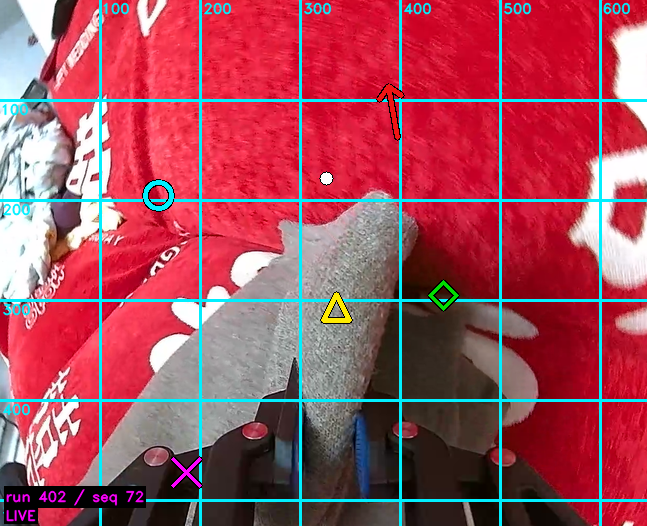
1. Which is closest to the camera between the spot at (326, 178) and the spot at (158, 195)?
The spot at (326, 178)
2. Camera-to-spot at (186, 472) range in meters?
~0.063 m
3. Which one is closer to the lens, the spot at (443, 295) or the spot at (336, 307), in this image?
The spot at (336, 307)
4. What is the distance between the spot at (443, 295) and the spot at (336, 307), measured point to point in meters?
~0.151 m
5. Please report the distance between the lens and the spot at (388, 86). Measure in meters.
~0.148 m
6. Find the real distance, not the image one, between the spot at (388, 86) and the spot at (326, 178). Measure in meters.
~0.076 m
